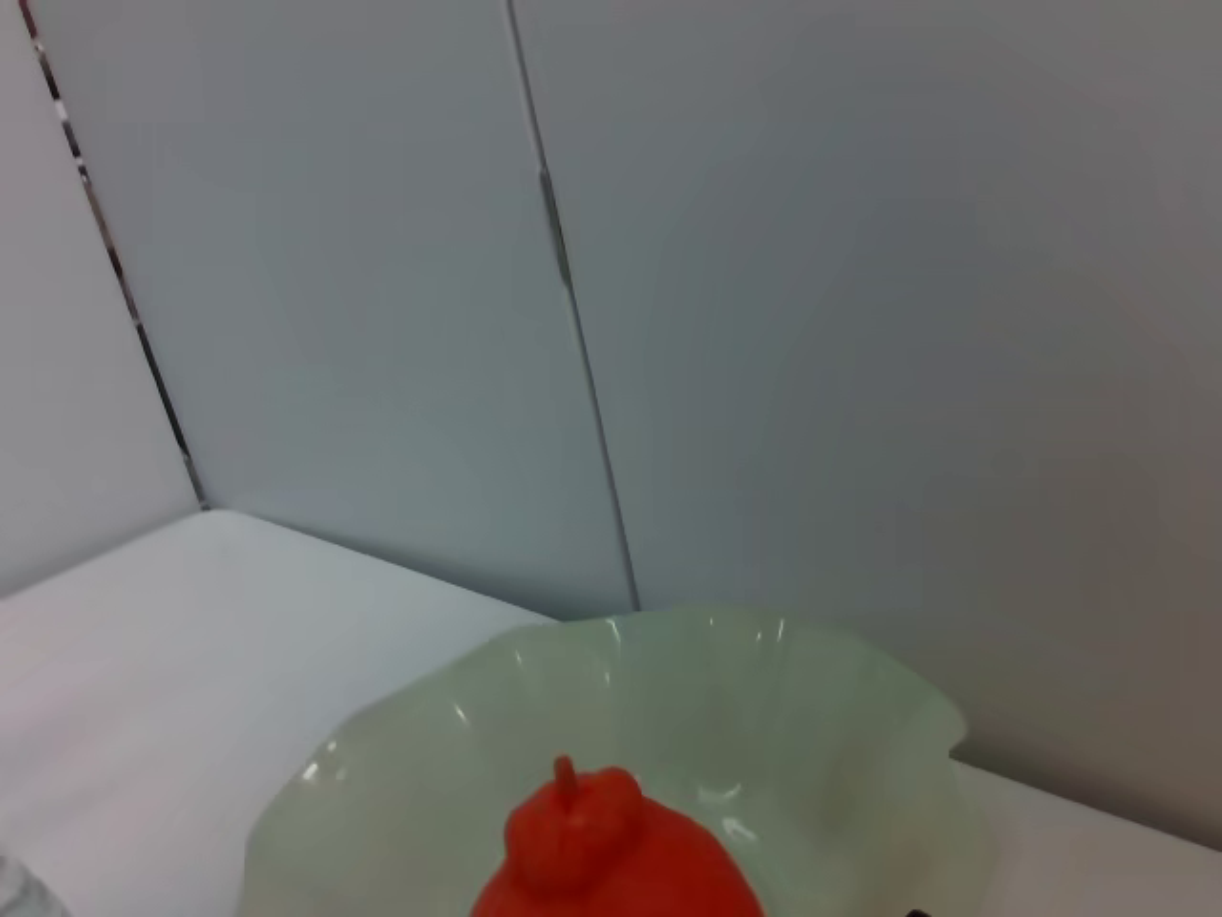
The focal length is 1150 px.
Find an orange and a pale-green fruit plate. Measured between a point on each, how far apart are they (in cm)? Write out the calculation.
Orange: at (602, 858), depth: about 29.4 cm
Pale-green fruit plate: at (823, 705), depth: about 39.4 cm
Offset across the image: about 7.5 cm
Depth offset = 39.4 - 29.4 = 10.0 cm
Distance = sqrt(offset across the image^2 + depth offset^2) = sqrt(7.5^2 + 10.0^2) = 12.5 cm
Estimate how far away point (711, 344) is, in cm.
44.1
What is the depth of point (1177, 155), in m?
0.30
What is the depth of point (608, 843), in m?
0.30
